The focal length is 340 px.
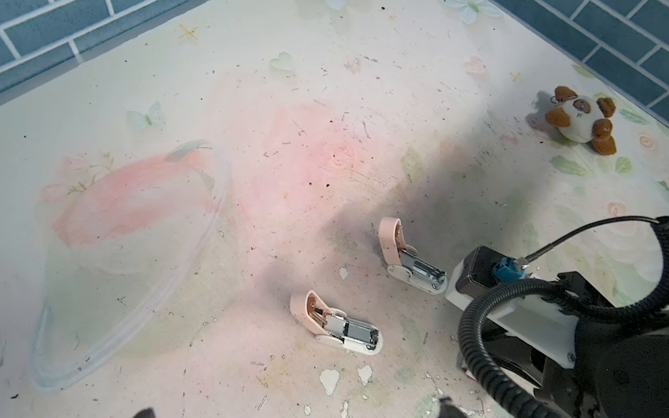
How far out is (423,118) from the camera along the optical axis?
1.625ft

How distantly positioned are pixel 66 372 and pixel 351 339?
10.01 inches

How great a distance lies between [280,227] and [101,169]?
0.21 meters

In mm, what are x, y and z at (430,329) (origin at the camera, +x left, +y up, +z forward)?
(-97, -117, 368)

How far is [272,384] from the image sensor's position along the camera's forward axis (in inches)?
12.13

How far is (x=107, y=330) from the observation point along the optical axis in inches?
11.53

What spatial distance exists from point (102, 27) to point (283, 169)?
1.027 feet

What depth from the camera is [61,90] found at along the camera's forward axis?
38.5cm

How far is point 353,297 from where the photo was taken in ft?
1.19

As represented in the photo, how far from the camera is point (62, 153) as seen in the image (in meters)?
0.35

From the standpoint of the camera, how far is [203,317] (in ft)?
1.04

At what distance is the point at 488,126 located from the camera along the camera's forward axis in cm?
51.6

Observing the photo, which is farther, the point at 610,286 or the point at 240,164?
the point at 610,286

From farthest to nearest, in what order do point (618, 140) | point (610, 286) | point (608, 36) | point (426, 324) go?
point (608, 36) > point (618, 140) > point (610, 286) > point (426, 324)

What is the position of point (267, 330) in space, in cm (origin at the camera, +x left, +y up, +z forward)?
(6.7, -11.1, 32.7)

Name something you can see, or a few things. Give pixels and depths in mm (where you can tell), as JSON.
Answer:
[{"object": "clear plastic lid", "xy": [135, 260]}, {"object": "plush toy", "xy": [580, 118], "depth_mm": 513}]

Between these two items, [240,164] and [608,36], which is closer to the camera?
[240,164]

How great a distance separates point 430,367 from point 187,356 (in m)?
0.23
